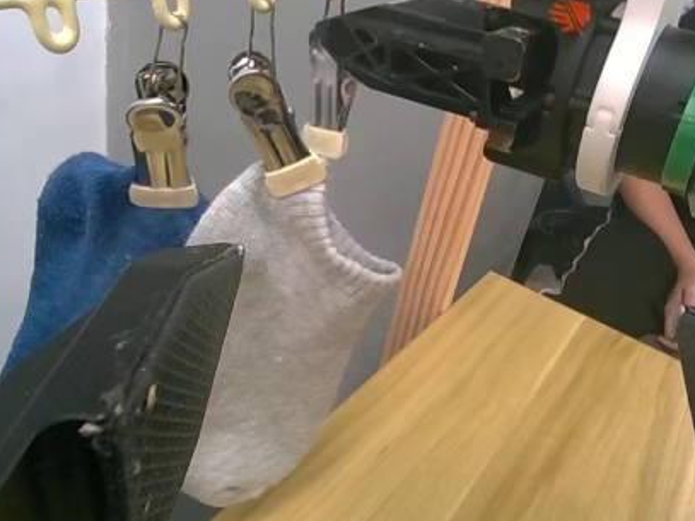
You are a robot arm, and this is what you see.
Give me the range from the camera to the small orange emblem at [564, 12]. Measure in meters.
0.191 meters
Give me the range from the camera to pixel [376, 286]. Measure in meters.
0.249 meters
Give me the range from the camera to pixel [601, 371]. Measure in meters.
0.525 meters
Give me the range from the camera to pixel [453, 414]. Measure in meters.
0.473 meters
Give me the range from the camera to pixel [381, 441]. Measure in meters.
0.444 meters
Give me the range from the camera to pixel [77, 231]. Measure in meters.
0.227 meters
